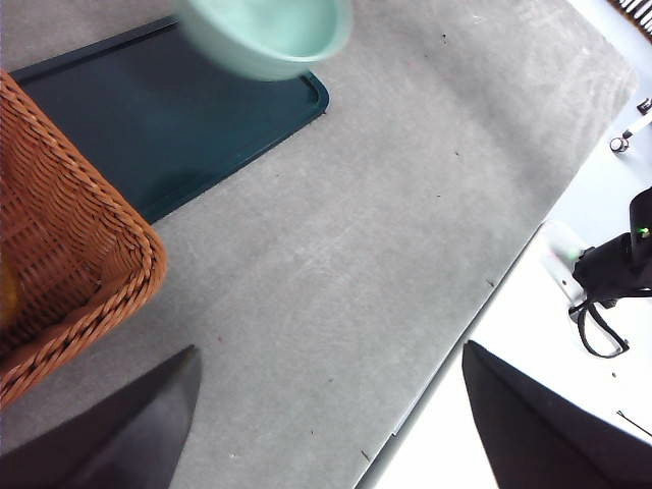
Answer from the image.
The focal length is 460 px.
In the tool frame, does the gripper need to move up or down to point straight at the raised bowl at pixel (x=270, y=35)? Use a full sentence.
To aim directly at the raised bowl at pixel (x=270, y=35), the end effector must shift, in its own frame, up.
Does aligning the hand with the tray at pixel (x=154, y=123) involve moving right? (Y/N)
N.
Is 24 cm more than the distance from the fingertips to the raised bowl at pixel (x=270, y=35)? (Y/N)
N.
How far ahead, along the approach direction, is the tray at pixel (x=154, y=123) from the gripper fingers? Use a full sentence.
In the pointing direction, the distance still to close between the jaws and the tray at pixel (x=154, y=123) is 30.5 cm.
